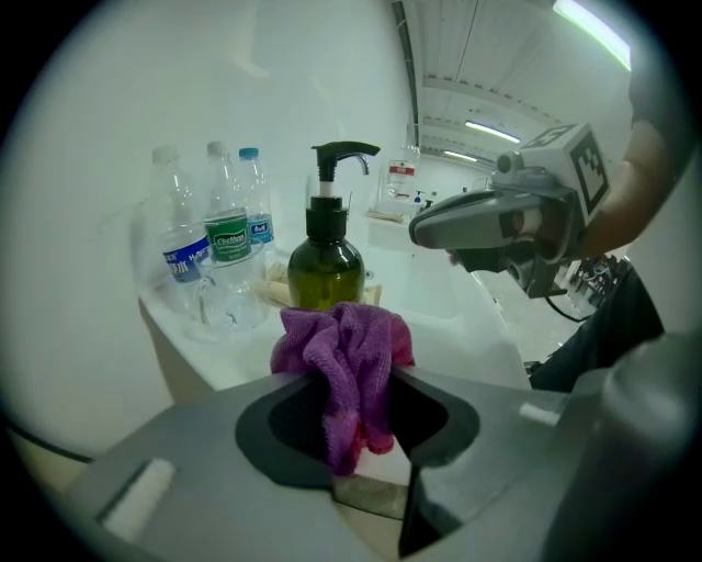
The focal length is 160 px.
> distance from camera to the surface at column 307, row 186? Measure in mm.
483 millimeters
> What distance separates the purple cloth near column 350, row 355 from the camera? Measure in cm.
9 centimeters
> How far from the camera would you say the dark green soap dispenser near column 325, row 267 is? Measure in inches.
4 inches
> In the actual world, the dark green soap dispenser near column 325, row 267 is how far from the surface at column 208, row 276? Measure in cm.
17 centimeters
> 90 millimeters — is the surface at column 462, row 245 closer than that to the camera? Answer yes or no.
No
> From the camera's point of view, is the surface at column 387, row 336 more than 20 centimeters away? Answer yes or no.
No
